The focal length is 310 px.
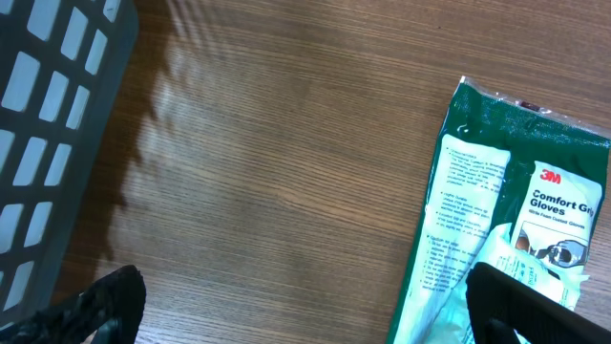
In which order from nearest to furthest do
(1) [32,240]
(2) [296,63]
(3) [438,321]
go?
(1) [32,240] < (3) [438,321] < (2) [296,63]

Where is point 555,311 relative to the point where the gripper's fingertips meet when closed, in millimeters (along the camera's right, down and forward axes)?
(55, -3, -28)

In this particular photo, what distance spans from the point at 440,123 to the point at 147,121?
0.23 m

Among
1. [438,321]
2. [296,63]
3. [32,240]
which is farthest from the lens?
[296,63]

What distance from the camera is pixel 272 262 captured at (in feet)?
0.77

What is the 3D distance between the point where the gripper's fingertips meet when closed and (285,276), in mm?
148

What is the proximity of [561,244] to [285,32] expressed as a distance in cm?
26.6

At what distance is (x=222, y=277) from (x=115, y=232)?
8.9 cm

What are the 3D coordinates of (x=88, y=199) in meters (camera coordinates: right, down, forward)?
(-0.168, 0.020, 0.236)

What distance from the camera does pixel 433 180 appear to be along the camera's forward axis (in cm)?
23.0

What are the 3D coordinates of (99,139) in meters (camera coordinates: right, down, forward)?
(-0.160, -0.025, 0.237)

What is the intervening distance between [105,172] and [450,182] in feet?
0.86

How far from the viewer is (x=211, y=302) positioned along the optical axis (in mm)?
233

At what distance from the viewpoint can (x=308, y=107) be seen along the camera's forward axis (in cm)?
24.6

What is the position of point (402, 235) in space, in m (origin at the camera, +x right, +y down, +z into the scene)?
(0.074, 0.048, 0.239)

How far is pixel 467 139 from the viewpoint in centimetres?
23.6

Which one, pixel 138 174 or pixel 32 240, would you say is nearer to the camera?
pixel 32 240

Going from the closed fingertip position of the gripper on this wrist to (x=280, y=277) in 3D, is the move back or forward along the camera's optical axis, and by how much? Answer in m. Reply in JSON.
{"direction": "forward", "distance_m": 0.140}

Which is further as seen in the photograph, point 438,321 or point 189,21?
point 189,21

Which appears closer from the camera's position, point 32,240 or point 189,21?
point 32,240

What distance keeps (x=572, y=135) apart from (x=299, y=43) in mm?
231

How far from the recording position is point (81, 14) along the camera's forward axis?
17.2 centimetres

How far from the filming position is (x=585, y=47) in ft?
0.84

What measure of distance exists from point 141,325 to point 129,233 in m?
0.07

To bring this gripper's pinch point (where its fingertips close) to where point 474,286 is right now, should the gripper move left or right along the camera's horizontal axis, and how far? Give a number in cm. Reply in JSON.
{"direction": "right", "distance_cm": 4.9}

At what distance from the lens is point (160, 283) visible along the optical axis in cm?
23.3

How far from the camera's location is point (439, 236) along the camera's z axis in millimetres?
225
